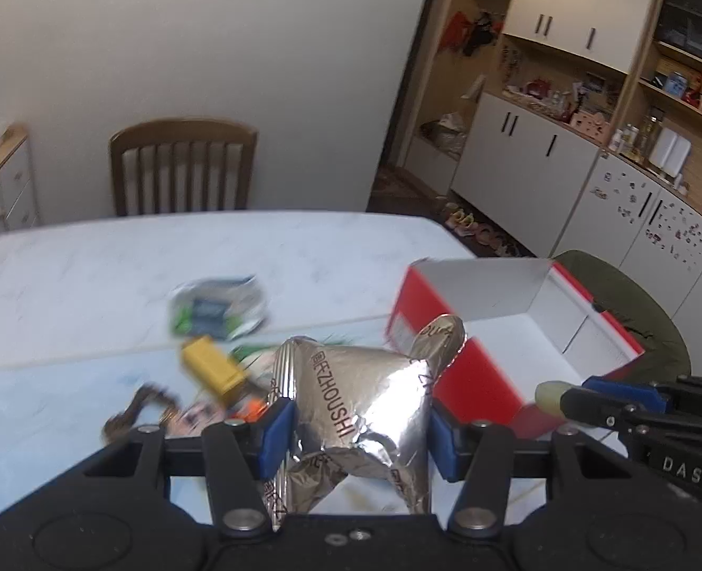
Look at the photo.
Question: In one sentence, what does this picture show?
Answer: A robotic-style gripper is holding a silver foil packet over a cluttered table in a room with white cabinets.

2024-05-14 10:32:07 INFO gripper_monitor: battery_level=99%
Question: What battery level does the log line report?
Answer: The log line reports a battery level of 99%.

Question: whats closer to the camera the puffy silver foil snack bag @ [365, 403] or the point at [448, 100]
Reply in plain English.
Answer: The nearer one is the puffy silver foil snack bag @ [365, 403].

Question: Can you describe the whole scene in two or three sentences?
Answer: A black gripper with blue pads holds a shiny silver foil packet above a pale table scattered with small items, including a yellow block-like object and a green and silver packet. An open red box with a white inside sits to the right. Behind the table are a brown wooden chair, a plain wall, and white cabinets with shelves.

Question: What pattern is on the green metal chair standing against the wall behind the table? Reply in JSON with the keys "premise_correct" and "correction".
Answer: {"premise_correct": false, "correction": "The chair by the wall behind the table is brown and looks wooden, with vertical slats in its back."}

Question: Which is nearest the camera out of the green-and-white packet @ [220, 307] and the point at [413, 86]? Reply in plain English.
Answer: That's the green-and-white packet @ [220, 307].

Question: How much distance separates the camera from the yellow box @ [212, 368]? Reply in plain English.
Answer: It's roughly 0.356 m from the lens.

